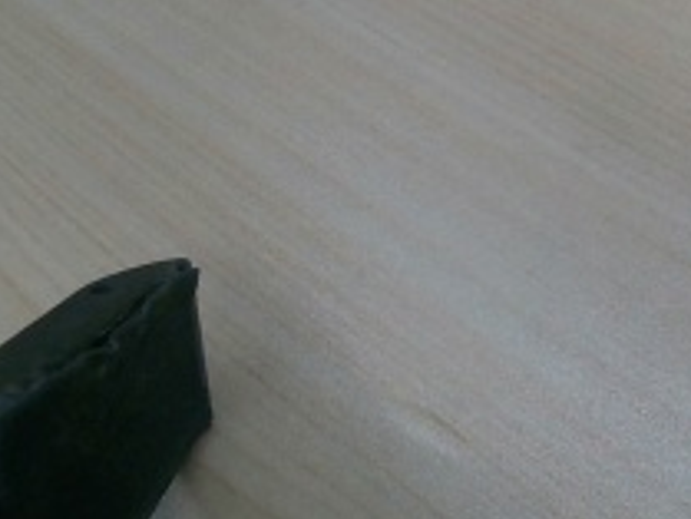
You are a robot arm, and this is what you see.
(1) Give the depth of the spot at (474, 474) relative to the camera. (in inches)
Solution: 3.7 inches
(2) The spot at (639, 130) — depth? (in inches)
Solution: 4.3 inches
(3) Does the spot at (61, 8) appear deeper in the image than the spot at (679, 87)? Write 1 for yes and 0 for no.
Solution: 1
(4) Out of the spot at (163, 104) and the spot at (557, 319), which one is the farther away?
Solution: the spot at (163, 104)
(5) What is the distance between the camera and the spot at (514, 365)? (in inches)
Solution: 3.9 inches
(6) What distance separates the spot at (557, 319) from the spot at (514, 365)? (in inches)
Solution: 0.4 inches
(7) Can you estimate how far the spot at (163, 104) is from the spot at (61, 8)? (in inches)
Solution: 1.3 inches
